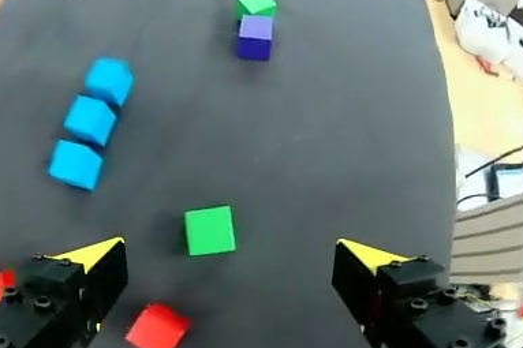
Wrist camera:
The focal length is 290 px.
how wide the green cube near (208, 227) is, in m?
about 0.032 metres
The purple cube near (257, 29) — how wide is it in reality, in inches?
about 1.2 inches
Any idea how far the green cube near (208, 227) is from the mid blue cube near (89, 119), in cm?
about 13.1 centimetres
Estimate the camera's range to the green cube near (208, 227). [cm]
about 18.5 centimetres
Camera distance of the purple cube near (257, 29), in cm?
about 24.7 centimetres
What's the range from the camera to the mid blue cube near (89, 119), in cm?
about 21.8 centimetres
